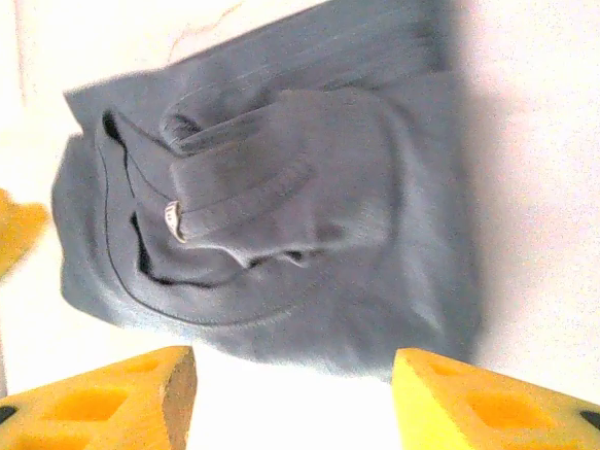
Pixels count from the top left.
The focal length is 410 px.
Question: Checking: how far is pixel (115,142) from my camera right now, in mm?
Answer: 219

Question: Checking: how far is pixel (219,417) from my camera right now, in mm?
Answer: 291

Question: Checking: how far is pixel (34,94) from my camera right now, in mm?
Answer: 391

